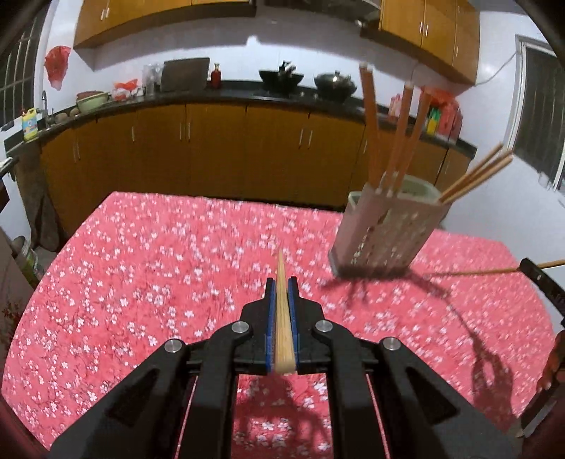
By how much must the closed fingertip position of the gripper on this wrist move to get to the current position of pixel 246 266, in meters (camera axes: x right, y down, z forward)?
(-0.048, 0.015, 0.161)

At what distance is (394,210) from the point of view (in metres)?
0.225

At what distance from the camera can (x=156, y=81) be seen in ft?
4.210

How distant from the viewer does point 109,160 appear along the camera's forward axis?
46.93 inches

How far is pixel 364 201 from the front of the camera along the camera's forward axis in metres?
0.229

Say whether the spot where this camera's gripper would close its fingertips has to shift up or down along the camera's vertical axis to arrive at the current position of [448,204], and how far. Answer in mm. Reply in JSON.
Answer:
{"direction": "up", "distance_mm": 67}

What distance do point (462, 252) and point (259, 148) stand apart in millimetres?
1207

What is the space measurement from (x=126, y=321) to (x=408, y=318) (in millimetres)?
362

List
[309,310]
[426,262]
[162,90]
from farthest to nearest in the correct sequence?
[162,90]
[426,262]
[309,310]

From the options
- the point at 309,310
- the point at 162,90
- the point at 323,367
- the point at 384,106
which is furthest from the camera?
the point at 384,106

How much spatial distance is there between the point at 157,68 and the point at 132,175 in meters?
0.931

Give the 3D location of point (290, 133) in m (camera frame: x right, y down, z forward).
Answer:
(0.054, -0.587, 1.243)

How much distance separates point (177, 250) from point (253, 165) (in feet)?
3.788

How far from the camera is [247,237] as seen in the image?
33.8 centimetres

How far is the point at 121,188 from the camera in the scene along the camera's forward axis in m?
1.353

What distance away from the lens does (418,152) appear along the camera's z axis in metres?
1.328

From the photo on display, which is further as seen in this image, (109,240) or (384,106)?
(384,106)

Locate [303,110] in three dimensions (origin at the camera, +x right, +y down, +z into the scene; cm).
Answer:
(12.6, -70.8, 115.7)

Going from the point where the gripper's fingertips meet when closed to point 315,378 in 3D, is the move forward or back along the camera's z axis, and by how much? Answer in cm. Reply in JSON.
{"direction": "forward", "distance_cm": 5.1}

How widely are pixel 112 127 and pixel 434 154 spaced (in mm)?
2400

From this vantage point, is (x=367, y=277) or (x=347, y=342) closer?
(x=347, y=342)

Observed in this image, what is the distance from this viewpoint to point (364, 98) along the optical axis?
148mm

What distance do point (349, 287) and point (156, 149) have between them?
4.764ft

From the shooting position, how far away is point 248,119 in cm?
116.8

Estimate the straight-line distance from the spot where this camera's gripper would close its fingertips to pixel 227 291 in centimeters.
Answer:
14.8

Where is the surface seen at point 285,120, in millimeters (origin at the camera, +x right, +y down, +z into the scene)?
(19, -652, 1189)

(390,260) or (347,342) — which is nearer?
(347,342)
